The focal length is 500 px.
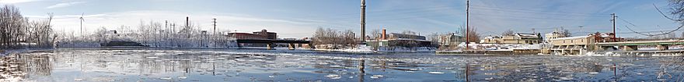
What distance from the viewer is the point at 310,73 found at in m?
15.8

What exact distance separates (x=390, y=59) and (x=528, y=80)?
17793mm

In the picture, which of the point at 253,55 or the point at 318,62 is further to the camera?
the point at 253,55

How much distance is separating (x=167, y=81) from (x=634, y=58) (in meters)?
35.1

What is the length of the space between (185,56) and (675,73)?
28342 millimetres

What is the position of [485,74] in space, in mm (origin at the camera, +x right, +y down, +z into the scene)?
(4358, 1016, 15320)

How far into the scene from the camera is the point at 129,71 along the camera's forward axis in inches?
624

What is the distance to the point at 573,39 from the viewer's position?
229 ft

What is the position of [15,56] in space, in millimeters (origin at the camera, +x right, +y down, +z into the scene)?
(-21152, 1006, 32625)

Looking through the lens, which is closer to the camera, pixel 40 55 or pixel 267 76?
pixel 267 76

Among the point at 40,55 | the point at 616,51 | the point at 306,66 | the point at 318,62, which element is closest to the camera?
the point at 306,66

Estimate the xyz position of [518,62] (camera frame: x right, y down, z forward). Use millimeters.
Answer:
(9134, 1129, 26156)

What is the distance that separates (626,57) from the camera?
128 feet

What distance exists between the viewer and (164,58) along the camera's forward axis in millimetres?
28625

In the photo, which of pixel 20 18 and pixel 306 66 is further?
pixel 20 18

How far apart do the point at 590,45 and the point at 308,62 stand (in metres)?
52.7

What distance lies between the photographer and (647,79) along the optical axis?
44.4 ft

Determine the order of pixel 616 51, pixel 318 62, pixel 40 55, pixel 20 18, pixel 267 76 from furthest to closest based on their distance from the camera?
pixel 20 18
pixel 616 51
pixel 40 55
pixel 318 62
pixel 267 76

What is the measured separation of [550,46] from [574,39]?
4218mm

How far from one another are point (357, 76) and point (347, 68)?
4.95m

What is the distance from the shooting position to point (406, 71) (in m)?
17.0

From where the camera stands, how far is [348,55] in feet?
136

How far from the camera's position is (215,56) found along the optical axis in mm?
35312
